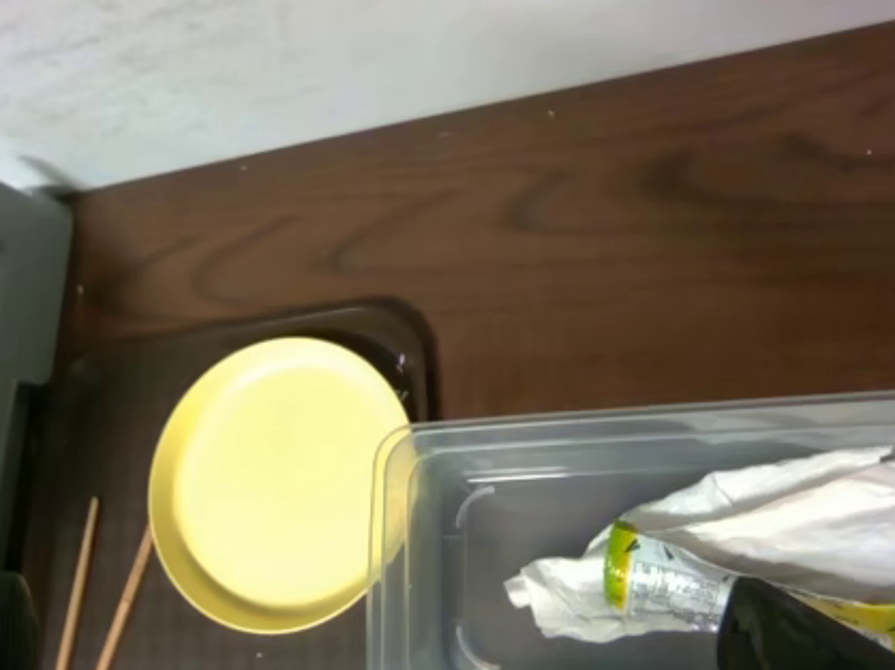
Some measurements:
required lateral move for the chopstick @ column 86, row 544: Left
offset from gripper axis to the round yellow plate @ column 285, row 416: Left 0.058 meters, down 0.143 meters
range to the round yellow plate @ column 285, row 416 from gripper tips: 0.375 meters
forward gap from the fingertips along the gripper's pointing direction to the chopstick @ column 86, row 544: 0.324 meters
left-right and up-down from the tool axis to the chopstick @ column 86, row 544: Left 0.201 meters, down 0.236 meters
